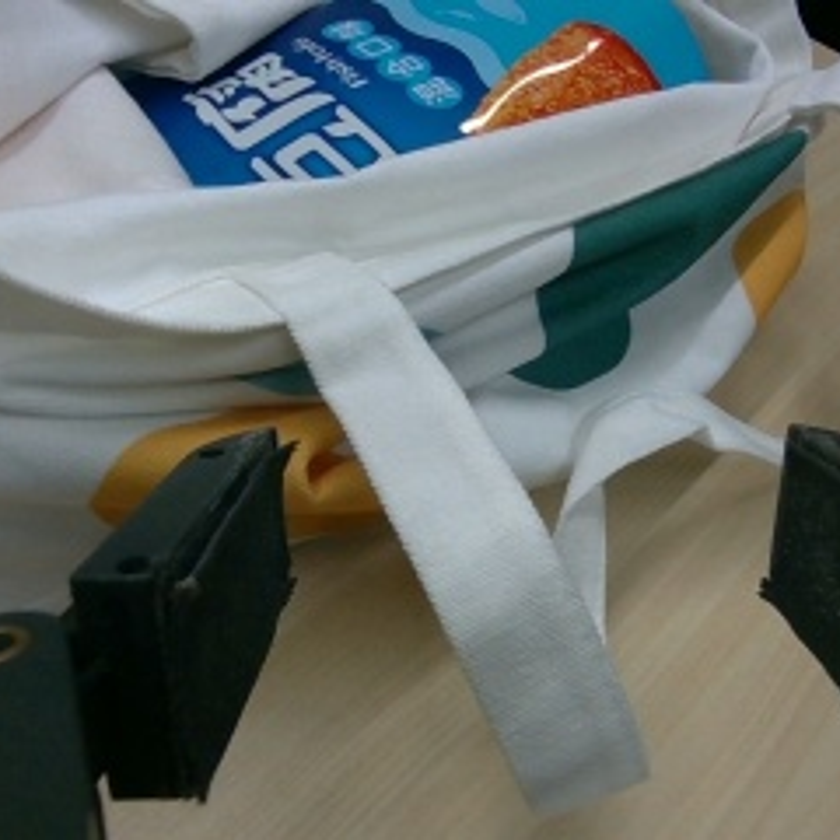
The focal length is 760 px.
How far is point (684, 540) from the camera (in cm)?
24.9
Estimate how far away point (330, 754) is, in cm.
19.1
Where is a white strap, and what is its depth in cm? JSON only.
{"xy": [463, 561], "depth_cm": 12.8}
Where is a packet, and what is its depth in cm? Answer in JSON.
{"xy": [432, 82], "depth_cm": 23.6}
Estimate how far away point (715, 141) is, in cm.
23.8
